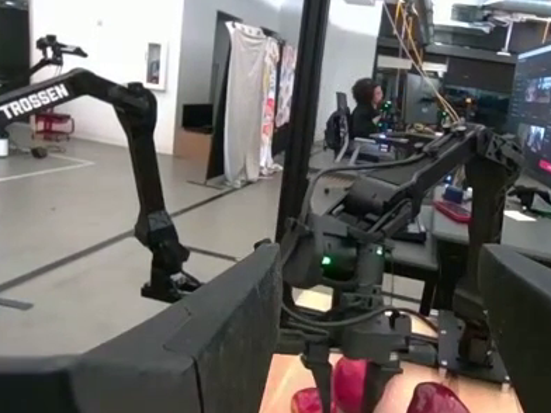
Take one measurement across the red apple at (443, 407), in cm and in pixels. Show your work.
Actual span ≈ 8.1 cm
Endpoints: (408, 407), (467, 407)
Apparent span = 467 - 408 = 59 px
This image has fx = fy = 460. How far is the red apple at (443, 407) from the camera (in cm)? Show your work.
Distance = focal length · actual span / apparent span = 460 · 8.1 / 59 = 63.2 cm
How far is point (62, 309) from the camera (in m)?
2.237
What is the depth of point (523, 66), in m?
1.407
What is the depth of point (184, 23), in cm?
544.3
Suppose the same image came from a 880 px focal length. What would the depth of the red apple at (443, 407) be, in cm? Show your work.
Distance = focal length · actual span / apparent span = 880 · 8.1 / 59 = 120.8 cm
